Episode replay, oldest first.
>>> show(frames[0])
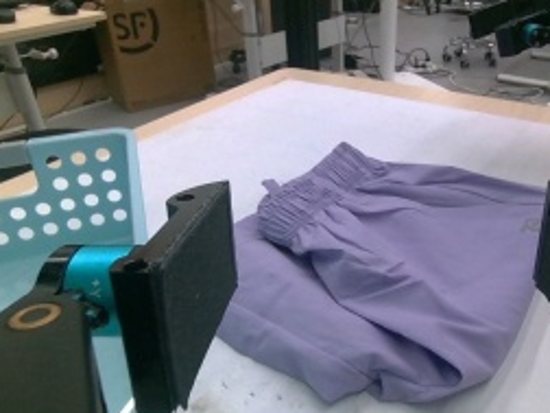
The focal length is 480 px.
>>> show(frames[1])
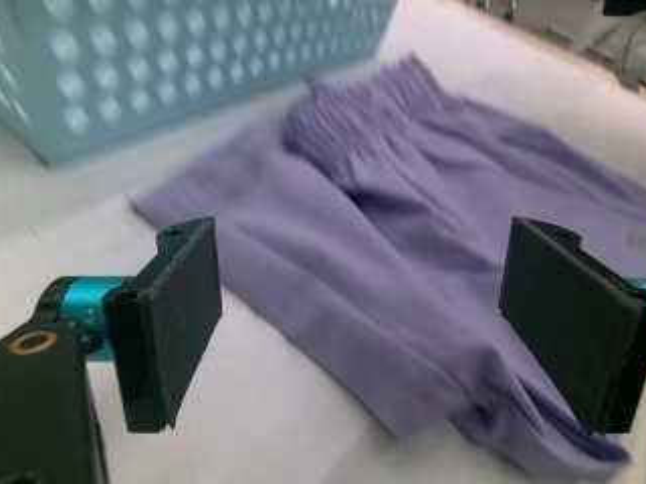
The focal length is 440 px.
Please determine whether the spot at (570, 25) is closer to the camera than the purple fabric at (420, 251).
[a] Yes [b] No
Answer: [b]
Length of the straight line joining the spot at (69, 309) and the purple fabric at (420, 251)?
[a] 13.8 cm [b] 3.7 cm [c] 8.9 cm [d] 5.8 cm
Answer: [a]
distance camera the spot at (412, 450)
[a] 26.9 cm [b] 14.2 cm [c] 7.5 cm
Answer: [b]
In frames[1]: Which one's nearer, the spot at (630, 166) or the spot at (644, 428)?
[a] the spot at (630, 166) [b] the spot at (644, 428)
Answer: [b]
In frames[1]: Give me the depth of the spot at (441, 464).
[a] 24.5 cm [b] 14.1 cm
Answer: [b]
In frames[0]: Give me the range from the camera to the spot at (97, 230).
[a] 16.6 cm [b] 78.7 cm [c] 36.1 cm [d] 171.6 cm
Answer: [c]
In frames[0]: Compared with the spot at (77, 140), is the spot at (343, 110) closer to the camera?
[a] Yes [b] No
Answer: [b]
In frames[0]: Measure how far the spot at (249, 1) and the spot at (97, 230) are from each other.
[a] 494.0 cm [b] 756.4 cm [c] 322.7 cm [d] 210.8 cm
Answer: [d]
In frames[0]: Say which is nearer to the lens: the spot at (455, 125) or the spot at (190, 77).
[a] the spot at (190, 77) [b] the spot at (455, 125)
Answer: [b]
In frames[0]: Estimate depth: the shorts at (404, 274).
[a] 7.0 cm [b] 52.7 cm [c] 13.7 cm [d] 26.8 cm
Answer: [d]
